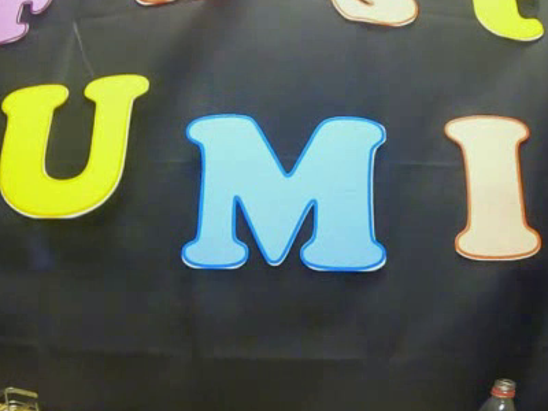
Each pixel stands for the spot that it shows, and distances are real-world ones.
how far between the spot at x=25, y=210 and the spot at x=18, y=143
17.0 centimetres
From where this photo was taken, how far away is the spot at x=195, y=67?
Depth: 84.0 centimetres.
Compute the depth of the spot at x=25, y=210 in camera coordinates.
Estimated at 78.5 centimetres.
Guess how far the spot at x=115, y=389 is from the lens.
73.3 centimetres.
Range to the spot at x=18, y=143?
Estimated at 81.3 centimetres.
